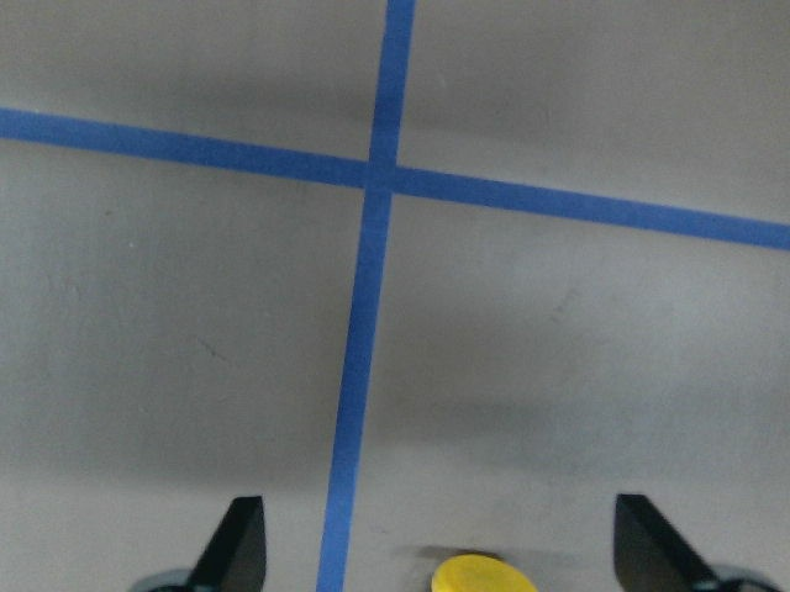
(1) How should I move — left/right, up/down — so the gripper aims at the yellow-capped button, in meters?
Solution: 0.011 m to the right, then 0.045 m down
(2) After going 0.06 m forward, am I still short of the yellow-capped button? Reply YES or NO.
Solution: NO
